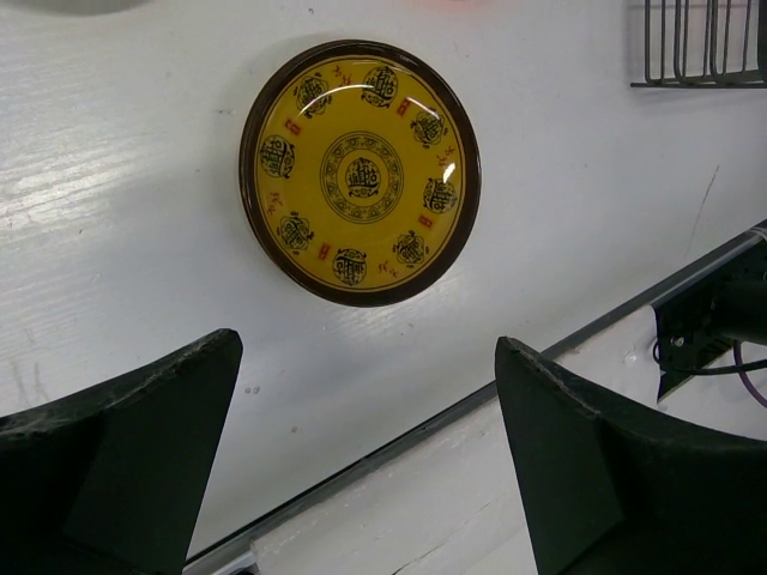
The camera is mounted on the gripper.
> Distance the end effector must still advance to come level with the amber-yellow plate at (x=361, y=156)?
16 cm
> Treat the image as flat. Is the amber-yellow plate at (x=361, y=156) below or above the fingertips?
above
